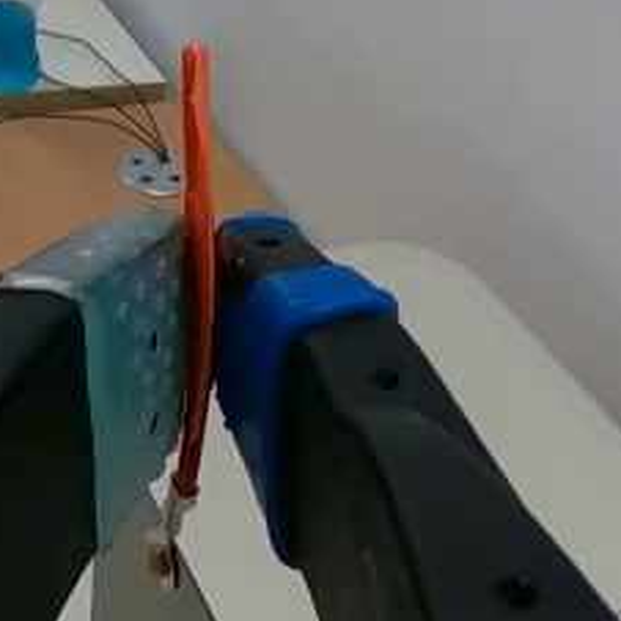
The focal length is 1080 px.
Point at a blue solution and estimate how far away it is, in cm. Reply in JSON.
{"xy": [4, 59], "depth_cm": 106.6}
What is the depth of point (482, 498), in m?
0.074
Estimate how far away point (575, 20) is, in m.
0.748
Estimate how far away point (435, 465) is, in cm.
7.7
